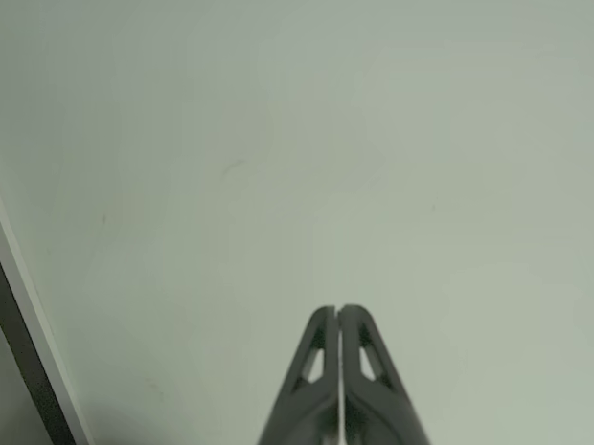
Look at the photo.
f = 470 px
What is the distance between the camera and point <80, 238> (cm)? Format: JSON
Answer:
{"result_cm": 63.9}
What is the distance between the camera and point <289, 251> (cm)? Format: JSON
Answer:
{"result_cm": 61.6}
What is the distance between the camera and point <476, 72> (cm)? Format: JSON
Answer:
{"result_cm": 50.9}
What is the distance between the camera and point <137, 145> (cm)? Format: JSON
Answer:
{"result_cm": 57.8}
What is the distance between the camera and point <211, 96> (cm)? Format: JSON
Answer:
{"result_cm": 54.6}
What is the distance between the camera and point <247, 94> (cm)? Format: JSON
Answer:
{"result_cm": 54.1}
